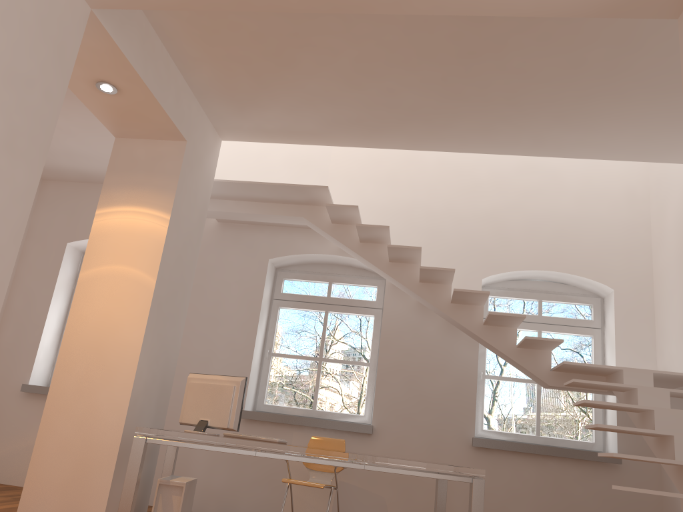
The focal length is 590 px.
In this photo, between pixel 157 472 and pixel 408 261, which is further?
pixel 157 472

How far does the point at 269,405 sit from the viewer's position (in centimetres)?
632

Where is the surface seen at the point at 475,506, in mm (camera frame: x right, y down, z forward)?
(840, 1573, 3715)

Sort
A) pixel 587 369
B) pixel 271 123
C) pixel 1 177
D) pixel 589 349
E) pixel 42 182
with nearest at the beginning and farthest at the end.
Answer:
1. pixel 1 177
2. pixel 587 369
3. pixel 271 123
4. pixel 42 182
5. pixel 589 349

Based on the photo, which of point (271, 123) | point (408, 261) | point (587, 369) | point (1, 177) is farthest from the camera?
point (408, 261)

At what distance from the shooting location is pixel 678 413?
13.0ft

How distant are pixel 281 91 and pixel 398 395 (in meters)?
3.12

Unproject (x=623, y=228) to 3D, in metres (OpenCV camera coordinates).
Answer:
(2.93, -0.29, 6.15)

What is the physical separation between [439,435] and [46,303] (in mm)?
4516

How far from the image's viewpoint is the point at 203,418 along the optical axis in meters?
4.19

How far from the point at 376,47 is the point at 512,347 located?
9.33ft

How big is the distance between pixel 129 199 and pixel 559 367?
149 inches

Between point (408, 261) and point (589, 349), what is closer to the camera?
point (408, 261)

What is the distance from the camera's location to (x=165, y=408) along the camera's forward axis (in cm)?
481

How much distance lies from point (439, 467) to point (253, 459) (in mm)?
2643

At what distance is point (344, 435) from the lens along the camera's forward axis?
5815mm

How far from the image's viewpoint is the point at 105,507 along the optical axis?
4.00 metres

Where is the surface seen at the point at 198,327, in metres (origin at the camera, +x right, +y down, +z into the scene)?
(-1.53, 0.76, 6.34)

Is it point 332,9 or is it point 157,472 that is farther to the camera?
point 157,472

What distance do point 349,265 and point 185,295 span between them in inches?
86.1

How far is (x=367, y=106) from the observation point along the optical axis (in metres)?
4.75

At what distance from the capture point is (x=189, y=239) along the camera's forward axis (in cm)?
504

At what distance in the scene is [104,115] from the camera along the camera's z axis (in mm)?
4578
